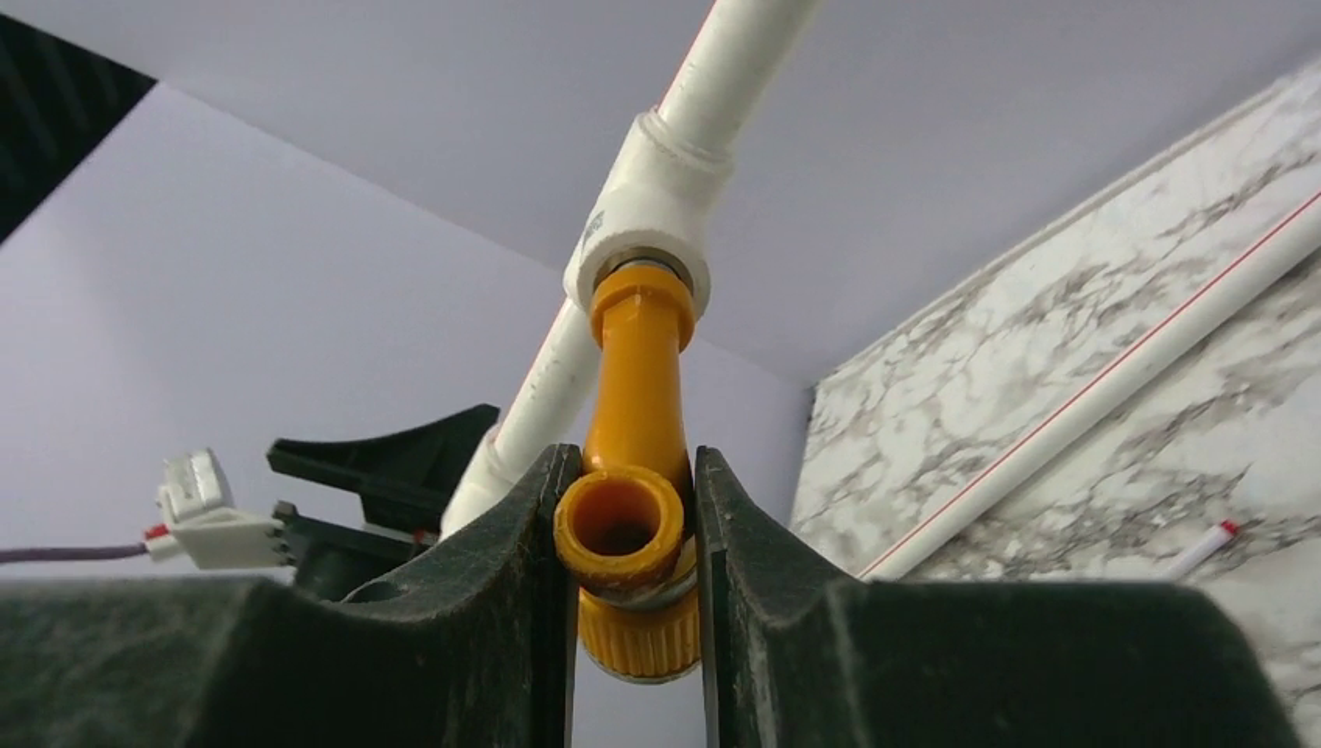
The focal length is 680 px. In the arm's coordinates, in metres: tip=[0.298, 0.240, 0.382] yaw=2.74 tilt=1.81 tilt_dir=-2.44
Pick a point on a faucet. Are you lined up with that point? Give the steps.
Faucet: at (639, 382)
Spot straight below the gripper: right of the image
Gap right in the image ≈ 0.016 m, after correcting for the viewing angle (in raw pixels, the point is left of the landing spot)
Gap up in the image ≈ 0.000 m
Image right, in the arm's axes = (cos(yaw), sin(yaw)) = (cos(2.74), sin(2.74)) = (-0.920, 0.391)
Image up, in the arm's axes = (-sin(yaw), cos(yaw)) = (-0.391, -0.920)
Move = gap right × image right + gap up × image up = 0.016 × (-0.920, 0.391) + 0.000 × (-0.391, -0.920) = (-0.015, 0.006) m
Target = tip + move = (0.298, 0.240) + (-0.015, 0.006) = (0.283, 0.246) m
Distance to move = √((-0.015)² + 0.006²) = 0.016 m
Lined up (within 0.02 m)? 0.016 < 0.02, so yes
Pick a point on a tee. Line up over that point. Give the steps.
Tee: at (650, 189)
Spot straight below the gripper: right of the image
Gap right in the image ≈ 0.048 m, after correcting for the viewing angle (in raw pixels, the point is left of the landing spot)
Gap up in the image ≈ 0.059 m
Image right, in the arm's axes = (cos(yaw), sin(yaw)) = (cos(2.74), sin(2.74)) = (-0.920, 0.391)
Image up, in the arm's axes = (-sin(yaw), cos(yaw)) = (-0.391, -0.920)
Move = gap right × image right + gap up × image up = 0.048 × (-0.920, 0.391) + 0.059 × (-0.391, -0.920) = (-0.067, -0.036) m
Target = tip + move = (0.298, 0.240) + (-0.067, -0.036) = (0.231, 0.204) m
Distance to move = √((-0.067)² + (-0.036)²) = 0.076 m
Lined up before moving (within 0.02 m)? 0.076 ≥ 0.02, so no
